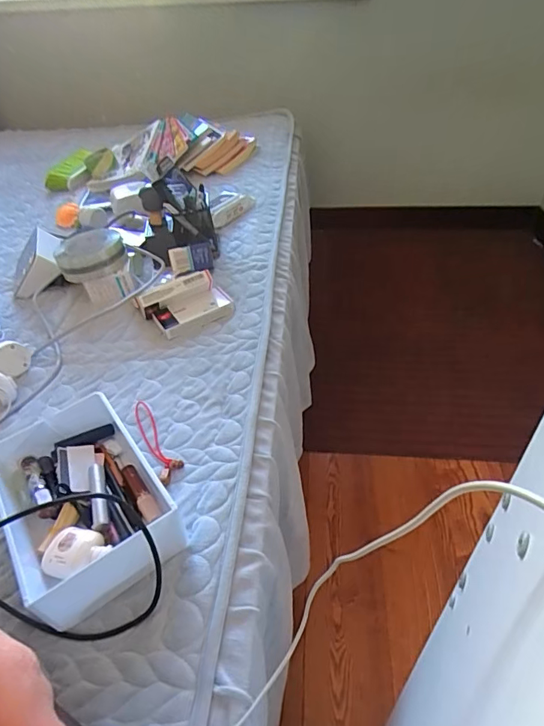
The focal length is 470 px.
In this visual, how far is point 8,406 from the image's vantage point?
674 millimetres

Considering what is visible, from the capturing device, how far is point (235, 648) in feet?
1.368

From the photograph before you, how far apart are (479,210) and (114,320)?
158.0 centimetres

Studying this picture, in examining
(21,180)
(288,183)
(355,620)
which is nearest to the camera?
(355,620)

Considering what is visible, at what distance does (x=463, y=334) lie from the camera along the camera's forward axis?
1349 millimetres

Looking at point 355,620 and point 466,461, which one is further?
point 466,461

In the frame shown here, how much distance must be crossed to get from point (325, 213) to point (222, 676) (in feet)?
5.673

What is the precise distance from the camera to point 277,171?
1206mm

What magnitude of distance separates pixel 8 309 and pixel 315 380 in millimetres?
741

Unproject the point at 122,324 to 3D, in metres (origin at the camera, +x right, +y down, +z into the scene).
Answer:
(-0.250, -0.065, 0.791)

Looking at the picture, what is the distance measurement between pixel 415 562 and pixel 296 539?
346mm

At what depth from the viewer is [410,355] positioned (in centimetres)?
133.1

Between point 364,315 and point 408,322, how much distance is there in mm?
130

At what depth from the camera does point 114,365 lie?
0.732 metres

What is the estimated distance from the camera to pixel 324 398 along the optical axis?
48.89 inches

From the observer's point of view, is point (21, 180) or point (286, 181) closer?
point (286, 181)

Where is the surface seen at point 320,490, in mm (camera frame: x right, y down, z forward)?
(109, 285, 1057)

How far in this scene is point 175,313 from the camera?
78.0 centimetres

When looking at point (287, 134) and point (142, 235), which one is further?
point (287, 134)

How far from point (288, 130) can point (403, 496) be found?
3.638 ft

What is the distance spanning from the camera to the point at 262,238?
95.1 cm

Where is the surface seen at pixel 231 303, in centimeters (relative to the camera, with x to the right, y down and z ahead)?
(-6.8, -9.9, 79.0)

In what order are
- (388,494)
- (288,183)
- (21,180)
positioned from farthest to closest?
(21,180), (288,183), (388,494)
